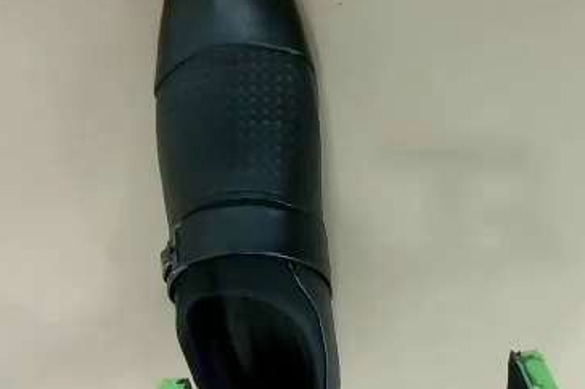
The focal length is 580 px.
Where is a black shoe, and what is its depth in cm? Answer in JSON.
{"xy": [246, 264], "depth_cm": 23.2}
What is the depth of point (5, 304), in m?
0.351
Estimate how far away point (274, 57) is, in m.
0.261
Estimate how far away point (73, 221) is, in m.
0.333
